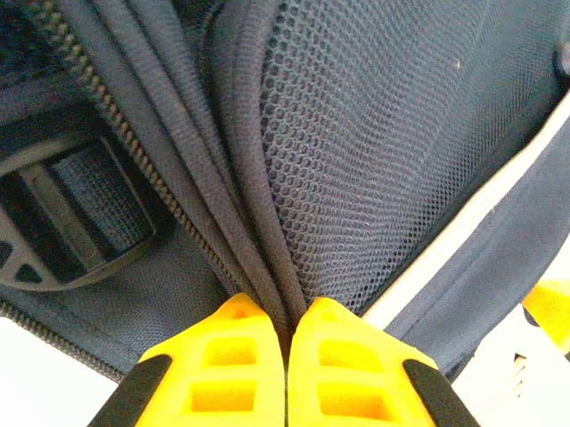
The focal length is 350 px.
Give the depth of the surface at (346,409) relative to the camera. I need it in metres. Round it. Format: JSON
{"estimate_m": 0.06}
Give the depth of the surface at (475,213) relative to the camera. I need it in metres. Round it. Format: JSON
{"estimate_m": 0.15}
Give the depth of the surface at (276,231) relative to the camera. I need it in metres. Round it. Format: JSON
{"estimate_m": 0.09}
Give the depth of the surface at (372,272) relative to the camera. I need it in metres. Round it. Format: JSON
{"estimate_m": 0.12}
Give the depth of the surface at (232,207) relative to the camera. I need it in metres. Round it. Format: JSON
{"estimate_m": 0.08}
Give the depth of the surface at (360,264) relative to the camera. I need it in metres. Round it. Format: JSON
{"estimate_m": 0.11}
